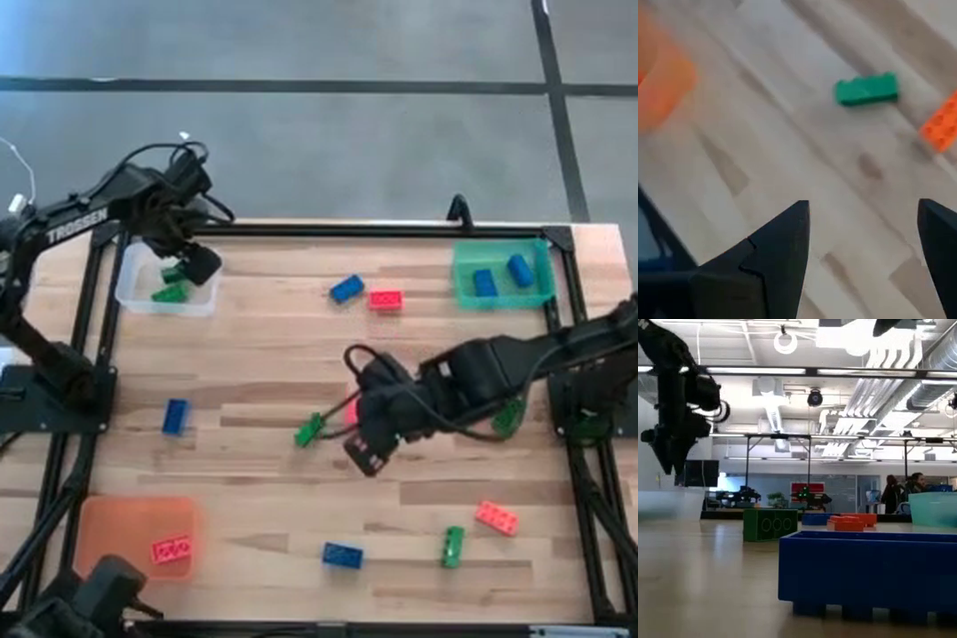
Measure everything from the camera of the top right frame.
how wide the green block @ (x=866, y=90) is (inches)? 1.1 in
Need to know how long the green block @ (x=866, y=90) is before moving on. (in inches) 2.6 in
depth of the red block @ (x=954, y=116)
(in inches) 11.4 in
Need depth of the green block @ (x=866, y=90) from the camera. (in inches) 12.1 in
